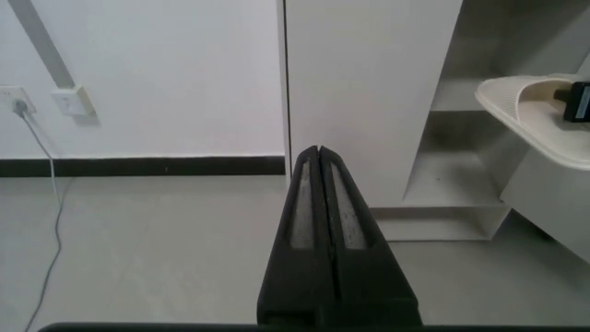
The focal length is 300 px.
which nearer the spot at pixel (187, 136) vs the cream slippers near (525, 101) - The cream slippers near (525, 101).
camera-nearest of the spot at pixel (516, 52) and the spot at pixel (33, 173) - The spot at pixel (516, 52).
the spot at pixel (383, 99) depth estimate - 19.7in.
